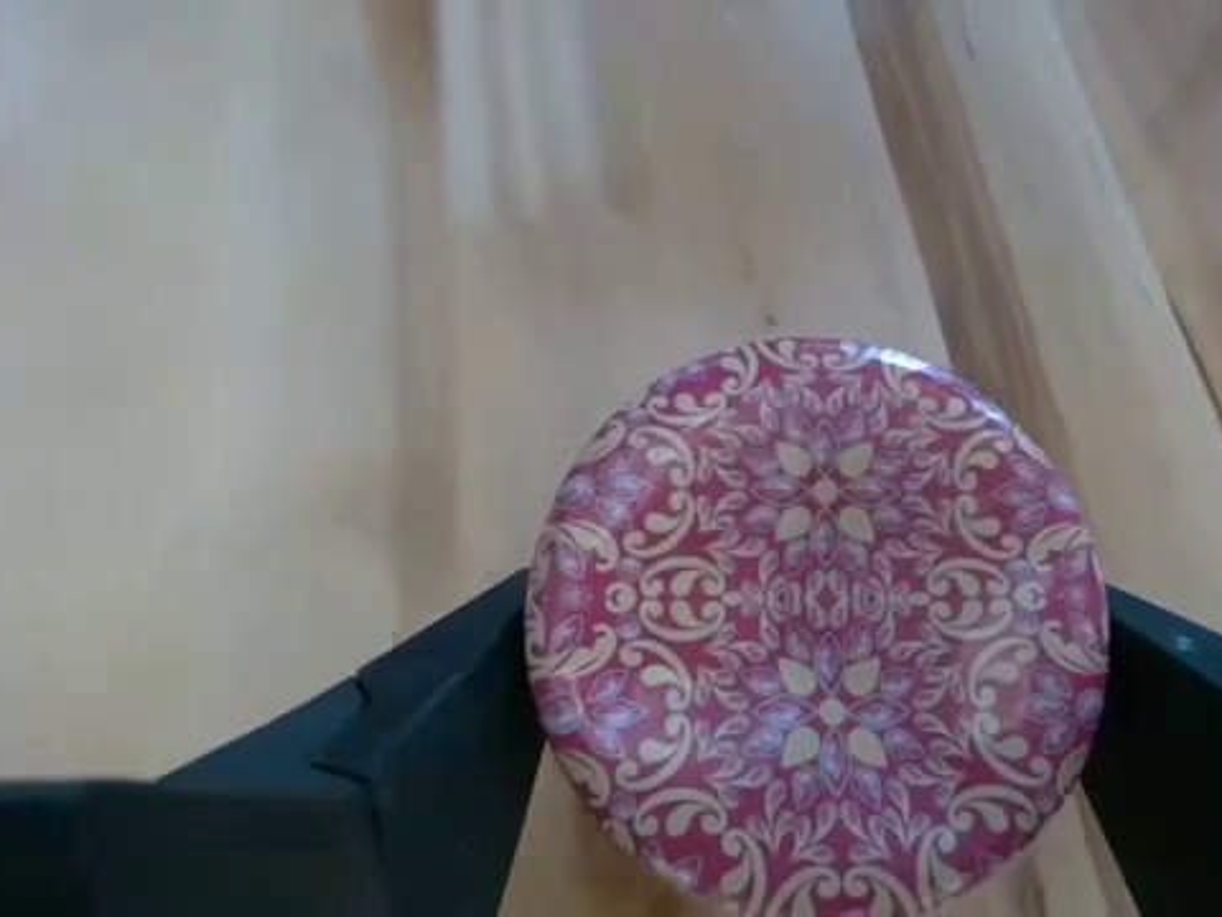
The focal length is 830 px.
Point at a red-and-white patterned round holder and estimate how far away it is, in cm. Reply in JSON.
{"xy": [815, 615], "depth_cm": 8.6}
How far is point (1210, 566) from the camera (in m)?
0.135
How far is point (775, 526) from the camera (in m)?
0.088
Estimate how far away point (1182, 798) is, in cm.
7.7
